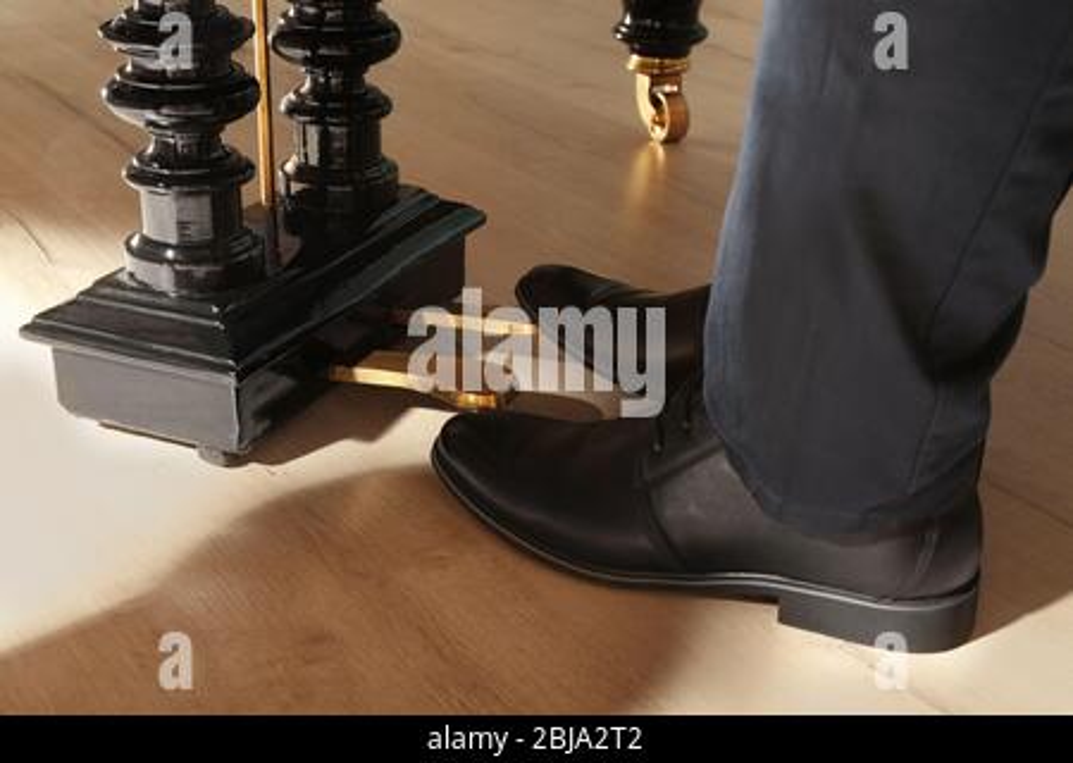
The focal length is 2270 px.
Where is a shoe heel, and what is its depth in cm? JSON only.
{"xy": [885, 618], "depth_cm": 112.3}
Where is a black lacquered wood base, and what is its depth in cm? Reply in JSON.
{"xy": [251, 332], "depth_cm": 124.4}
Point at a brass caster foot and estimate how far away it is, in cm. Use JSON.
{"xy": [661, 96], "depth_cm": 182.0}
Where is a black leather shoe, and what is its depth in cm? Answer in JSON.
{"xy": [704, 523], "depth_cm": 113.8}
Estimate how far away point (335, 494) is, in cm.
124.4
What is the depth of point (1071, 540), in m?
1.228
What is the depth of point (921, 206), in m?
1.002
